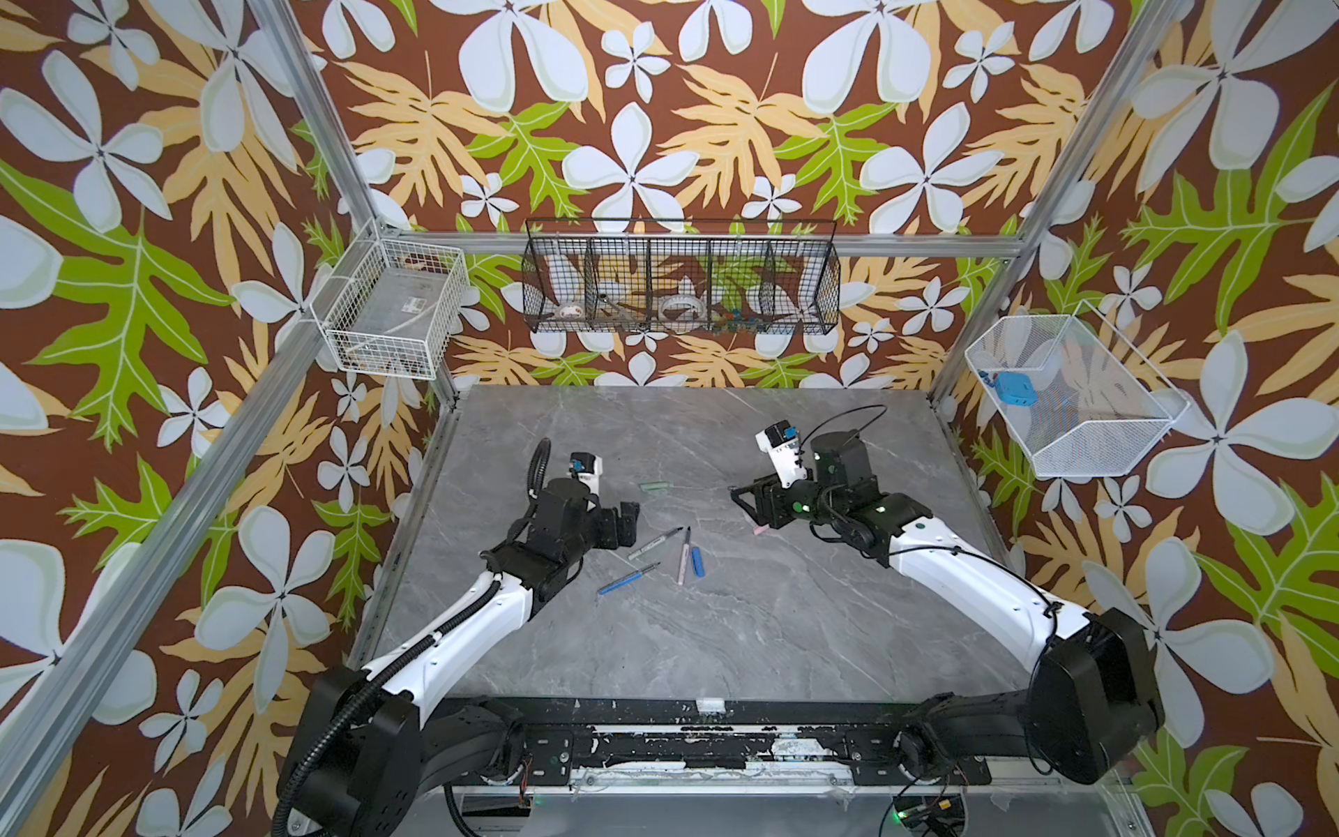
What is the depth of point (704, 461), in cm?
110.6
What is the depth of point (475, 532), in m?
0.998
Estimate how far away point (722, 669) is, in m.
0.840
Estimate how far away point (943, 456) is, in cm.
114.2
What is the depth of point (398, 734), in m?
0.401
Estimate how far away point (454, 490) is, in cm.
106.3
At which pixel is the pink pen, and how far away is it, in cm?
(683, 572), 94.0 cm
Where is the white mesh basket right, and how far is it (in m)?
(1070, 387), 0.849 m
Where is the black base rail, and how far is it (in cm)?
(569, 742), 76.7 cm
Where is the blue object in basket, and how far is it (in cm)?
(1012, 388), 87.0 cm
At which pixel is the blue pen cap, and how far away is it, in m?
(697, 554), 0.963 m
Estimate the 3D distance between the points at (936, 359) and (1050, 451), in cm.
53.6
